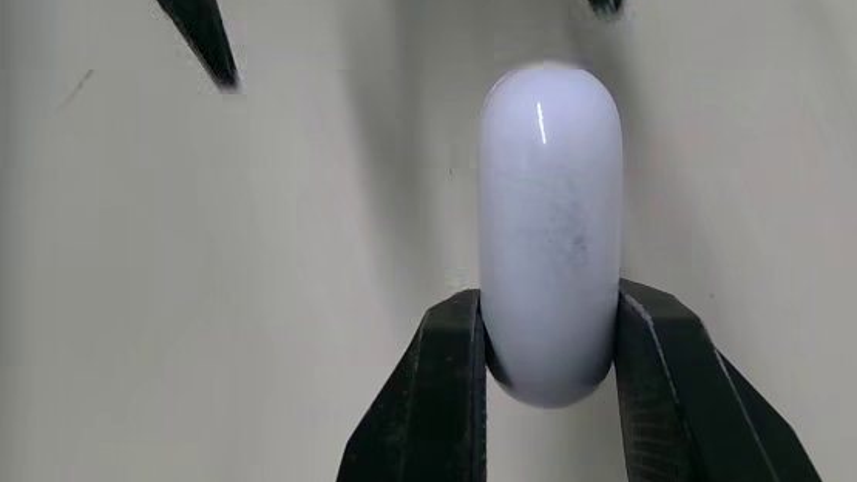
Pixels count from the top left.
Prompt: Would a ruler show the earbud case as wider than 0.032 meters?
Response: No.

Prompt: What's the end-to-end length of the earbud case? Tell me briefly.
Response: 0.05 meters, roughly.

